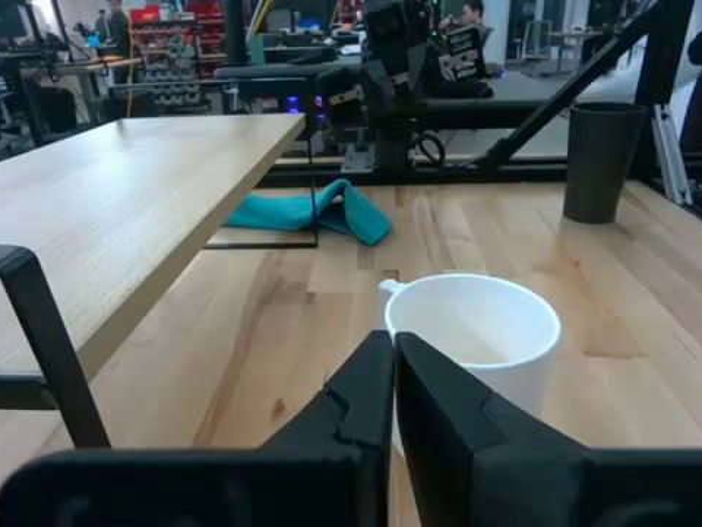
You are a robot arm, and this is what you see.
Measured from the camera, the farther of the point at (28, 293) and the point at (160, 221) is the point at (160, 221).
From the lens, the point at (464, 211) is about 61 cm away.
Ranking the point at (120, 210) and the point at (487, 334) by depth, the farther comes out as the point at (487, 334).
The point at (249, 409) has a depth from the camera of 31 cm.
